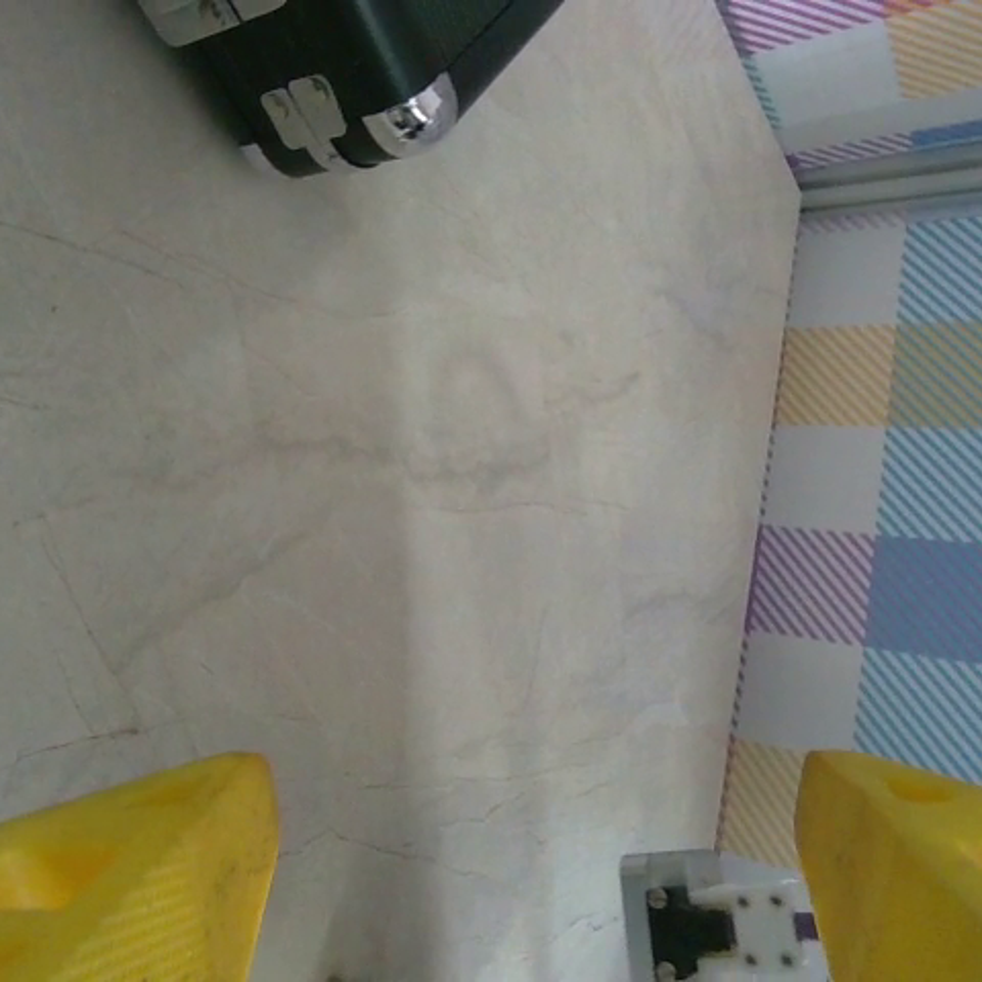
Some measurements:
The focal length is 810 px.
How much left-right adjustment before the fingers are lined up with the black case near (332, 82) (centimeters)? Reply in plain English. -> In the left-right direction, the black case near (332, 82) is displaced from the claw by 4.3 cm left.
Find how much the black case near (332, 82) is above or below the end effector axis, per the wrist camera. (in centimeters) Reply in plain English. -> In the eye-in-hand camera, the up/down gap between the gripper's aim and the black case near (332, 82) is 7.6 cm up.
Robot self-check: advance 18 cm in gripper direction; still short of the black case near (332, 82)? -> No
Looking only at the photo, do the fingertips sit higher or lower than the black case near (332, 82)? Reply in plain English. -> The fingertips are lower in the photo.
